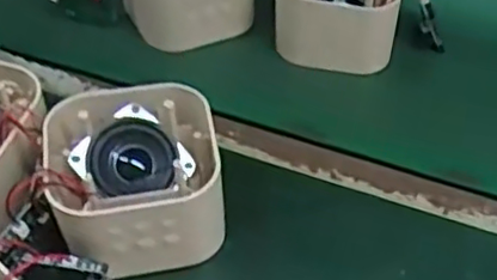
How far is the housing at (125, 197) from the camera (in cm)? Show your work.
Endpoints: (132, 86), (132, 276)
Real size ≈ 10.6 cm
Size in the image = 276 − 86 = 190 px
Focal length ≈ 740 px
Distance = focal length × real size ÷ size in the image = 740 × 10.6 ÷ 190 = 41.3 cm
